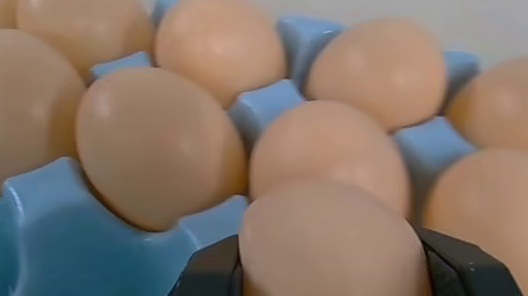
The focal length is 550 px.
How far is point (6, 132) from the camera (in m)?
0.13
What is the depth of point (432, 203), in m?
0.14
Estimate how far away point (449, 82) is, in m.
0.18
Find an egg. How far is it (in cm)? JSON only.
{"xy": [160, 145], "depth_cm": 12.8}
